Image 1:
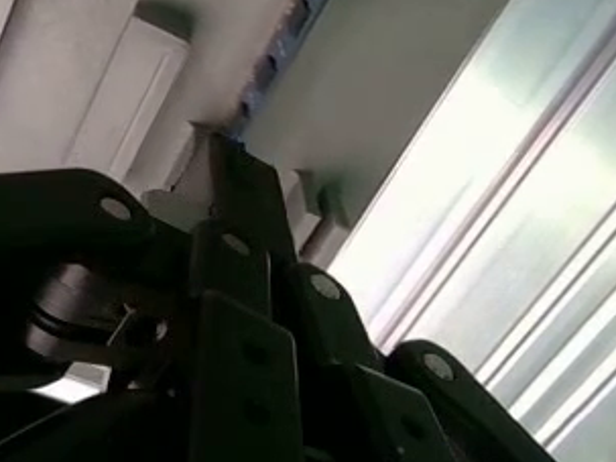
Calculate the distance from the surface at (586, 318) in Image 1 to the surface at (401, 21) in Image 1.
5.2 in
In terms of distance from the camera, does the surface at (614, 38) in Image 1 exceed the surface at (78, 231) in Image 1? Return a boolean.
true
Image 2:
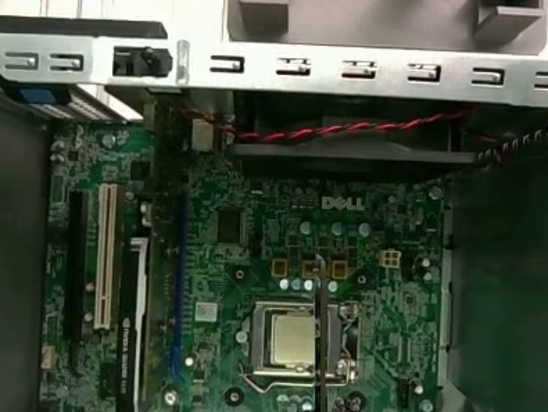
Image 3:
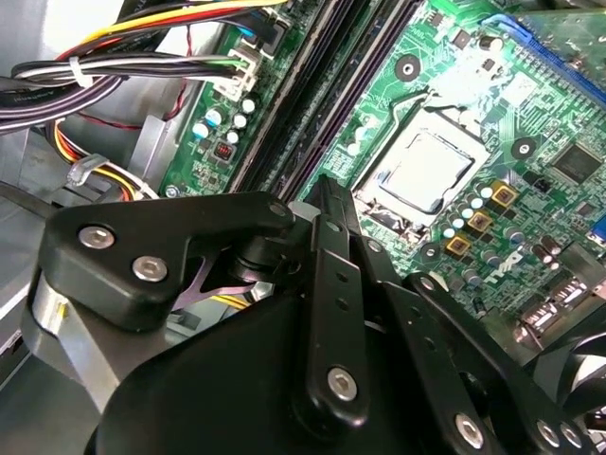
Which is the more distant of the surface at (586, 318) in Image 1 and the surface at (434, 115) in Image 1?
the surface at (586, 318) in Image 1
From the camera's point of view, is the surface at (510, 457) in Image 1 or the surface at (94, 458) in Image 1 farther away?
the surface at (510, 457) in Image 1
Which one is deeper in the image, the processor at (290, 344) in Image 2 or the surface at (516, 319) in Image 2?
the processor at (290, 344) in Image 2
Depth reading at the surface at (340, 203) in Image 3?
5.8 in
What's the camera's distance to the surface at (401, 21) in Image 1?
9.1 in
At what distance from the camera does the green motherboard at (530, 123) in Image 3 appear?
7.3 in
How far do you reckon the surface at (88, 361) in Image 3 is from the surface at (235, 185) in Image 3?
5.1 in
